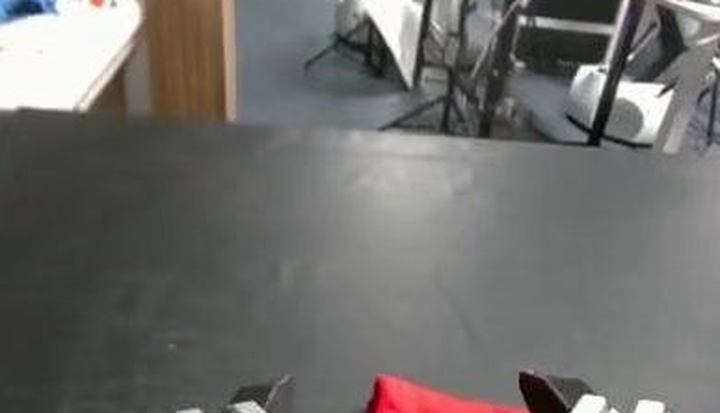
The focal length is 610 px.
Query: What's the straight distance from the spot at pixel 557,127 over to the spot at pixel 12,374, in m? No need to be exact. Just the number.
Result: 3.0
Query: What's the straight distance from the spot at pixel 408,67 over to the spot at pixel 547,106, in m? No need to be exact. Just the number.
Result: 0.8
Query: What's the straight distance from the spot at pixel 538,86 over to the spot at pixel 30,39, in m? No need to be exact. Just the number.
Result: 3.2
